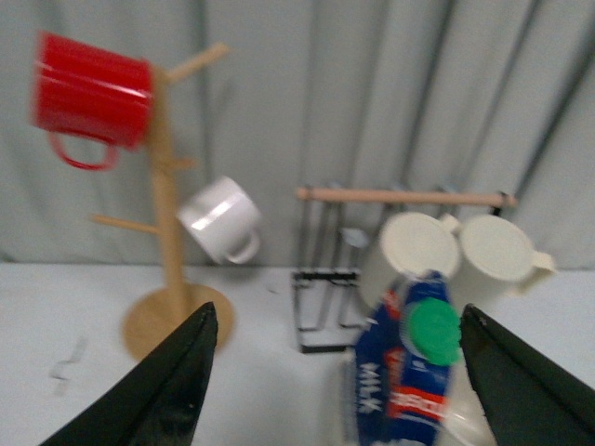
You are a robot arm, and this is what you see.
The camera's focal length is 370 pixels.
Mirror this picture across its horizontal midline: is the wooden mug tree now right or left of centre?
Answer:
Left
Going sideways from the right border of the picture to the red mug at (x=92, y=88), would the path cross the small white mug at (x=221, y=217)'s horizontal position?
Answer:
Yes
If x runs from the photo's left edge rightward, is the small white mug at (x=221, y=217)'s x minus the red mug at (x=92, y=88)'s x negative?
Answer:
No
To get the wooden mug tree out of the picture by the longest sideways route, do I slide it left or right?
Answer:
Right
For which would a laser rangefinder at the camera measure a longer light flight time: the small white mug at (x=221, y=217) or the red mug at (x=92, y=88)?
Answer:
The small white mug
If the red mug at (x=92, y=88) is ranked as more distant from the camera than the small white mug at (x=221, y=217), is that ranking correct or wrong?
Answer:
Wrong
